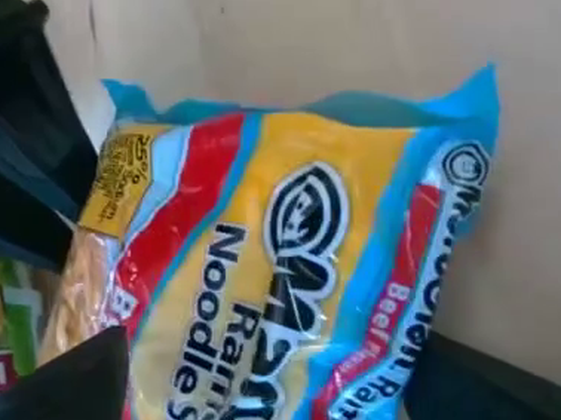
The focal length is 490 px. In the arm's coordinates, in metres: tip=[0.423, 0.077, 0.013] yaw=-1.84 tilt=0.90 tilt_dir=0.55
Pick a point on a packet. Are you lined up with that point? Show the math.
Packet: at (285, 294)
Where the gripper would land if lowered vertically: (272, 344)
Offset right in the picture: about 0.012 m
Offset up in the picture: about 0.010 m
Picture right, in the arm's axes = (cos(yaw), sin(yaw)) = (cos(-1.84), sin(-1.84)) = (-0.266, -0.964)
Picture up, in the arm's axes = (-sin(yaw), cos(yaw)) = (0.964, -0.266)
Move = offset right * picture right + offset up * picture up = 0.012 * (-0.266, -0.964) + 0.010 * (0.964, -0.266) = (0.006, -0.014) m
New position = tip + move = (0.423, 0.077) + (0.006, -0.014) = (0.429, 0.063) m
Distance to move = sqrt(0.006^2 + (-0.014)^2) = 0.015 m
Lined up (within 0.02 m)? 0.015 < 0.02, so yes
